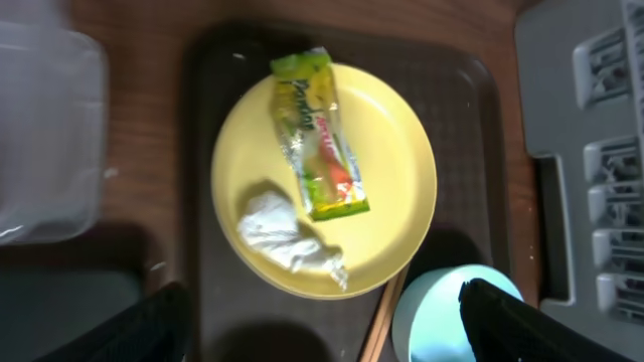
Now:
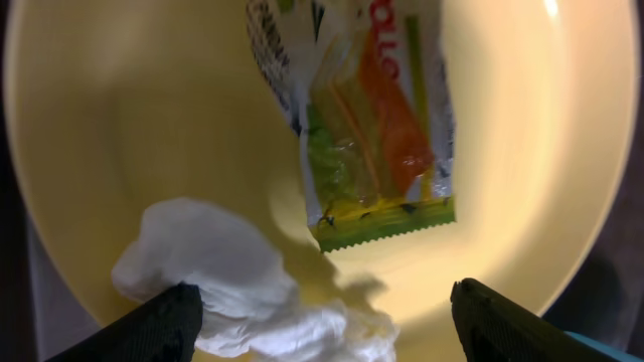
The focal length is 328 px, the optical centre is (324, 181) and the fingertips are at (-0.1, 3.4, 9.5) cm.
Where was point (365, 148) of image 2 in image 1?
[325, 180]
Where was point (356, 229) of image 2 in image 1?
[327, 214]
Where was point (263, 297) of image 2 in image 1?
[290, 231]
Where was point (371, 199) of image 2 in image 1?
[331, 201]
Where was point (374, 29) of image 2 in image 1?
[322, 138]
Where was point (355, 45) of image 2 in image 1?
[316, 144]
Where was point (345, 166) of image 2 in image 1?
[319, 187]
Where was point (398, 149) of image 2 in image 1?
[338, 180]
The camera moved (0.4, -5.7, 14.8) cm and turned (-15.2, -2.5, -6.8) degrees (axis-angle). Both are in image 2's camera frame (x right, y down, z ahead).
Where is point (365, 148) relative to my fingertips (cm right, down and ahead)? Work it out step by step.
In image 1: (325, 180)
Lens distortion: small
Corrected for the turn = (325, 180) rotated by (15.2, 2.5, 6.8) degrees = (345, 92)
Parallax in y = 92 - 148 = -56 px
Pixels from centre = 92 - 181 = -89 px
Depth = (focal length × move down - pixels from centre × move ahead) / parallax = (328 × (-5.7) - (-89) × 14.8) / (-56) = (-1869.6 - (-1317.2)) / (-56) = -552.4 / (-56) = 9.9 cm
Right of the camera = (x - centre x) × depth / focal length = (365 - 324) × 9.9 / 328 = 1.2 cm
Down from the camera = (y - centre y) × depth / focal length = (148 - 181) × 9.9 / 328 = -1.0 cm
Offset = (right, down, depth) - fingertips = (1.2, -1.0, 9.9) - (-0.1, 3.4, 9.5) = (1.3, -4.4, 0.4) cm
Would the fingertips close on that exact spot? no
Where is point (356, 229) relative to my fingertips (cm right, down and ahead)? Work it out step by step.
In image 1: (327, 214)
Lens distortion: small
Corrected for the turn = (327, 214) rotated by (15.2, 2.5, 6.8) degrees = (343, 128)
Parallax in y = 128 - 229 = -101 px
Pixels from centre = 128 - 181 = -53 px
Depth = (focal length × move down - pixels from centre × move ahead) / parallax = (328 × (-5.7) - (-53) × 14.8) / (-101) = (-1869.6 - (-784.4)) / (-101) = -1085.2 / (-101) = 10.7 cm
Right of the camera = (x - centre x) × depth / focal length = (356 - 324) × 10.7 / 328 = 1.0 cm
Down from the camera = (y - centre y) × depth / focal length = (229 - 181) × 10.7 / 328 = 1.6 cm
Offset = (right, down, depth) - fingertips = (1.0, 1.6, 10.7) - (-0.1, 3.4, 9.5) = (1.1, -1.8, 1.2) cm
Would the fingertips close on that exact spot? no
